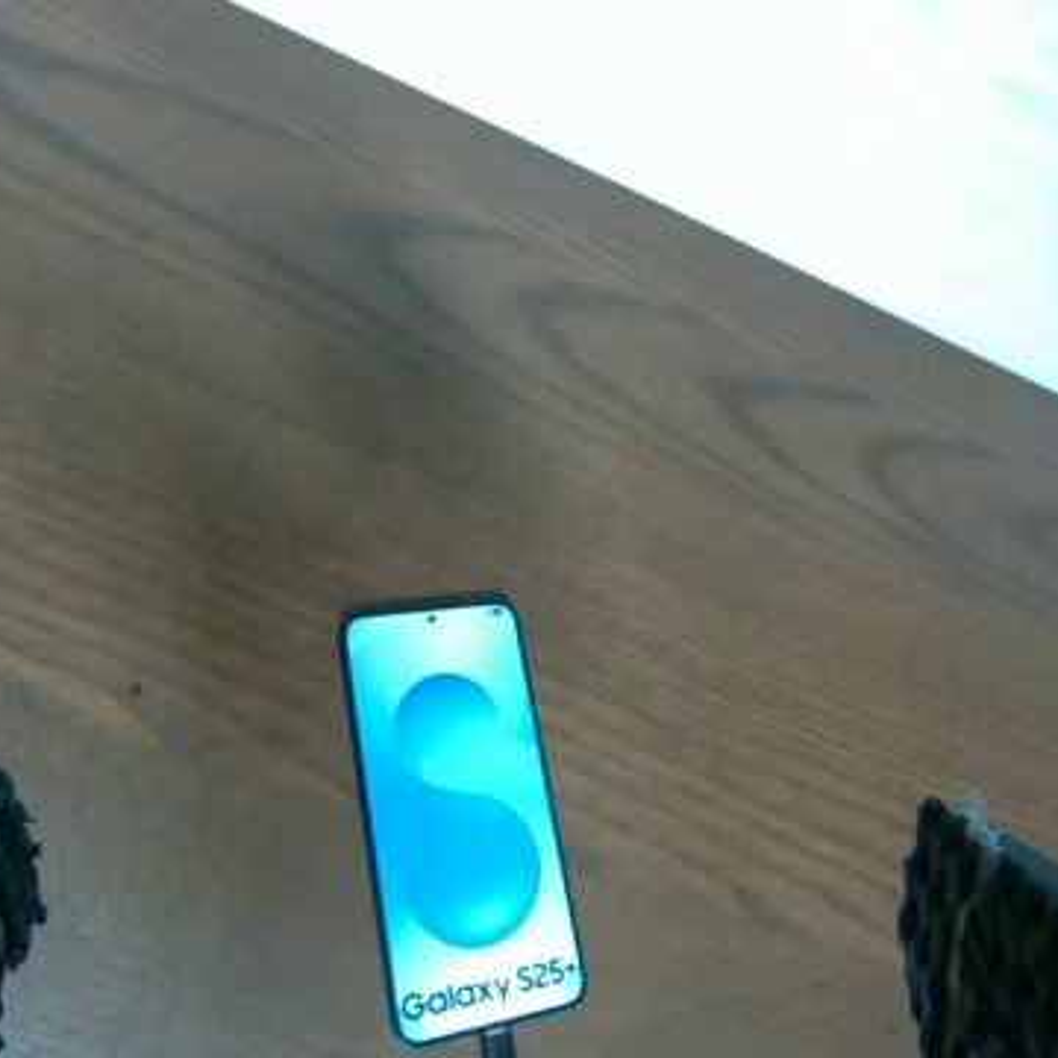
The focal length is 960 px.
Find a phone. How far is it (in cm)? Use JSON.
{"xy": [480, 941], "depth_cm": 35.1}
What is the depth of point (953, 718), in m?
0.471
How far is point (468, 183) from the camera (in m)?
0.485
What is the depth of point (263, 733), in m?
0.359
